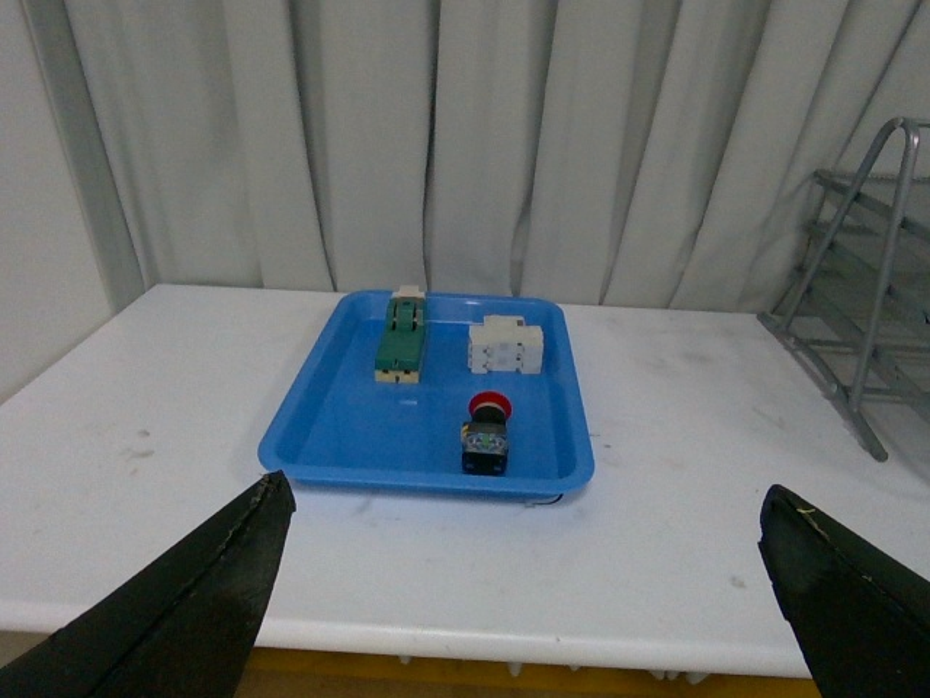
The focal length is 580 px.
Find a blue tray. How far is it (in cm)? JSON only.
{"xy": [350, 436], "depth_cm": 51.7}
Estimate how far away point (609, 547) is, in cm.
42.3
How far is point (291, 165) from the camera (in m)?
0.651
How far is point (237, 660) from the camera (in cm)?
8.4
